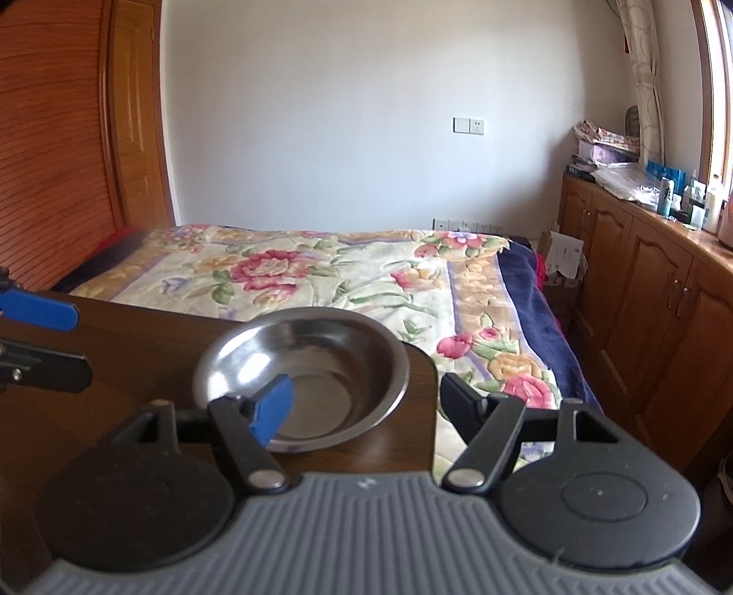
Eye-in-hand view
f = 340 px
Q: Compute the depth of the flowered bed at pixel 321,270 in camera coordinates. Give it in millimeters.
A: 1007 millimeters
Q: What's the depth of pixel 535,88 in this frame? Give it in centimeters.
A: 142.4 centimeters
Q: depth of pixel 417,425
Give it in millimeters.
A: 206 millimeters
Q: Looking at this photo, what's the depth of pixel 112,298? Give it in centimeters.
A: 79.3 centimeters
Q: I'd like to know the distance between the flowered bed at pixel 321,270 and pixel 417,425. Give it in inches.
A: 33.0 inches
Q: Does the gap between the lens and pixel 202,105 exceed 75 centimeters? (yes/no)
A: Yes
